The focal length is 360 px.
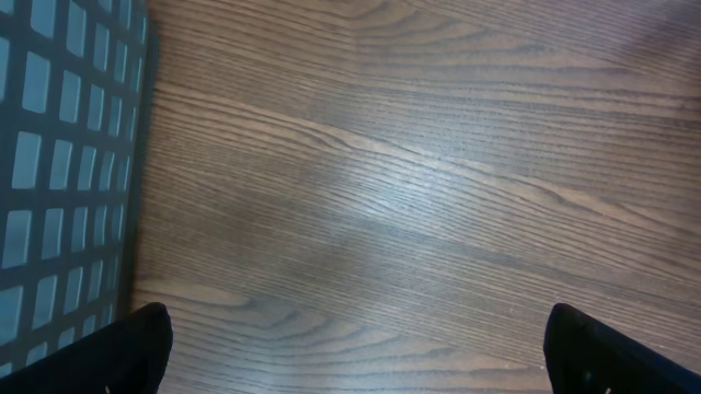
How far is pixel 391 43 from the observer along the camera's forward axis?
0.313 metres

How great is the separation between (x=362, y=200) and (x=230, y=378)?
0.192 m

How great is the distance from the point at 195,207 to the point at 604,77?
1.259ft

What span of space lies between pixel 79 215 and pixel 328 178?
0.176 meters

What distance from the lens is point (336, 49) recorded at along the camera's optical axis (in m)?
0.311

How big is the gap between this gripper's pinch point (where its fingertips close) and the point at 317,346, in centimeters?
23.7

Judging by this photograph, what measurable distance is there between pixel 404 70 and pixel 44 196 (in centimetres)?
26.8

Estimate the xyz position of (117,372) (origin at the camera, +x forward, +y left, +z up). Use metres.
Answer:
(0.076, 0.050, -0.038)

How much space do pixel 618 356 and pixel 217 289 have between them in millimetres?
296

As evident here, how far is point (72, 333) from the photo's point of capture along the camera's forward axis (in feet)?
0.699

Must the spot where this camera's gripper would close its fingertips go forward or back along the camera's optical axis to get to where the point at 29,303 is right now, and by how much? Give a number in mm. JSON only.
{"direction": "forward", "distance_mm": 79}

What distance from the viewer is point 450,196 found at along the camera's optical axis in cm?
31.5

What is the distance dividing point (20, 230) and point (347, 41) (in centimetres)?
26.1

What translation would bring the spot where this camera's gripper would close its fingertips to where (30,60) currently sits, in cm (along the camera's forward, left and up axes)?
(6.5, 14.6, 9.7)

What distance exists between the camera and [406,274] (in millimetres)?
313

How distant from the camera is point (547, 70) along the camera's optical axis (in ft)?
1.045

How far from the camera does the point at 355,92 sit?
0.312 metres

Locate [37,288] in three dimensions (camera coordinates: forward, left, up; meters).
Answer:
(0.180, 0.160, -0.046)

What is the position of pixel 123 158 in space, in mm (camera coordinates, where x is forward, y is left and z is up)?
(254, 164, 29)

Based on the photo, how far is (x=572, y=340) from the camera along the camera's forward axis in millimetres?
79

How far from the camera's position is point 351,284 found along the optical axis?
311mm

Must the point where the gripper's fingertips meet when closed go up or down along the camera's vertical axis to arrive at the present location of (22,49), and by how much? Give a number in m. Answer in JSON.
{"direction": "up", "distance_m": 0.100}
